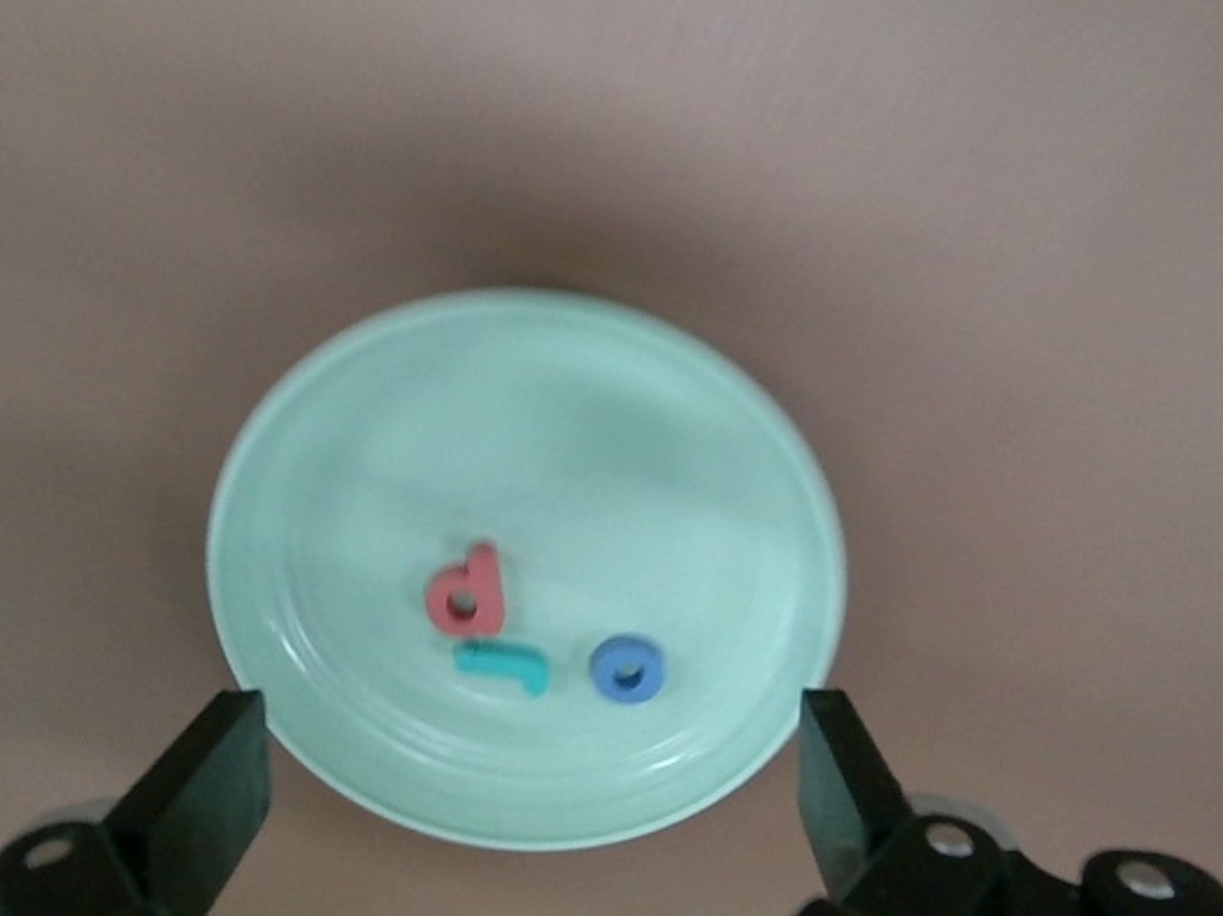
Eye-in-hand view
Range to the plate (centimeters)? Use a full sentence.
The plate is at a depth of 28.5cm.
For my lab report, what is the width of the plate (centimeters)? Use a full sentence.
Measured across, the plate comes to 19.4cm.
